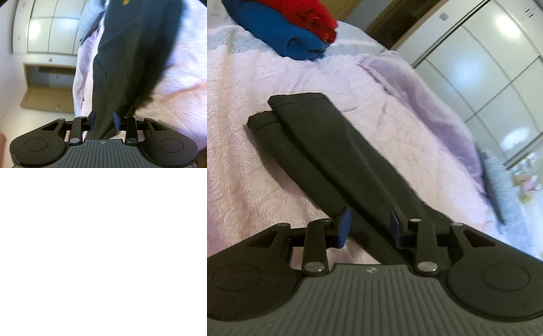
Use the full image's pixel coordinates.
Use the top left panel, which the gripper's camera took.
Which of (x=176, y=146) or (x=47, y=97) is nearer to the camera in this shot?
(x=176, y=146)

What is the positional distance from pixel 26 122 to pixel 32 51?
1626 millimetres

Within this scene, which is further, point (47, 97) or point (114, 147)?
point (47, 97)

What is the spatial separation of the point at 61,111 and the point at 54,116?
211 millimetres

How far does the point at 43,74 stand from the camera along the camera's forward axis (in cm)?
221.7

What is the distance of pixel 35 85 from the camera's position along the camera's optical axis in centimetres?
228.1

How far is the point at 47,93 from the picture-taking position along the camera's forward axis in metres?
2.213

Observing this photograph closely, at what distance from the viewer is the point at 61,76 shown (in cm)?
237.6

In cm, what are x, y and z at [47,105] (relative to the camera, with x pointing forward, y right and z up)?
(197.4, -136.0, -38.3)

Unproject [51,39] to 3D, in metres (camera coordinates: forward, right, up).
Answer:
(1.686, -1.168, 1.114)

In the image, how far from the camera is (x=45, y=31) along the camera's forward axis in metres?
1.529

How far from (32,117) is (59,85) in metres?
1.204

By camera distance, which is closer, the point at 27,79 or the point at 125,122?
the point at 125,122

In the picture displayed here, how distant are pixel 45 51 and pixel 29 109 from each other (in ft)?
4.649

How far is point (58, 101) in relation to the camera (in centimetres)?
215.3

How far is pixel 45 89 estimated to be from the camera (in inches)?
89.51

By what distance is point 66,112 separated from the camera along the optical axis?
6.699ft

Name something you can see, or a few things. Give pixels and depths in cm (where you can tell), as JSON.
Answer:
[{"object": "doorway", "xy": [49, 82], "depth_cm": 239.7}, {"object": "trousers", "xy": [129, 58]}]
